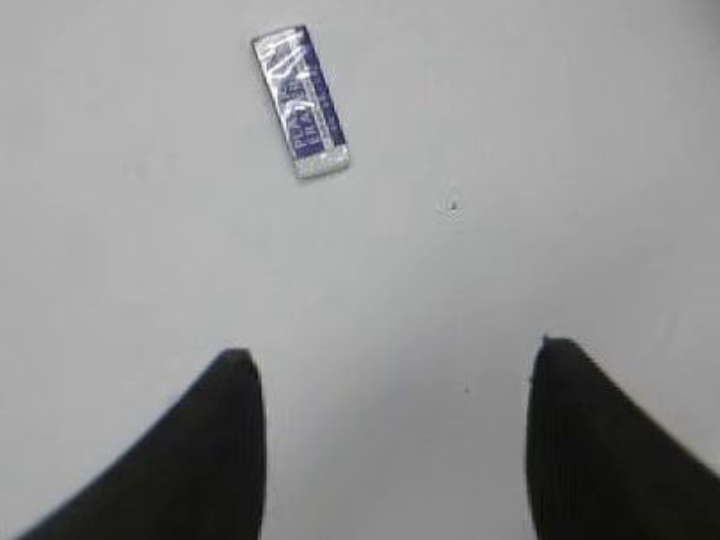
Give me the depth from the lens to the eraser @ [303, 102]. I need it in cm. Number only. 29.1
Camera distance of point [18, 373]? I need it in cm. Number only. 28.9
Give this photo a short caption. Gripper approaching a small eraser
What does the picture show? A small wrapped eraser with purple and white markings lies on a pale surface, with two dark gripper fingers reaching in from the bottom.
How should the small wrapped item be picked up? Center the open fingers over it and close them gently across its narrow sides.
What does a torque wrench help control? How tightly a bolt is fastened
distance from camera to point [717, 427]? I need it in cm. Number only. 31.9
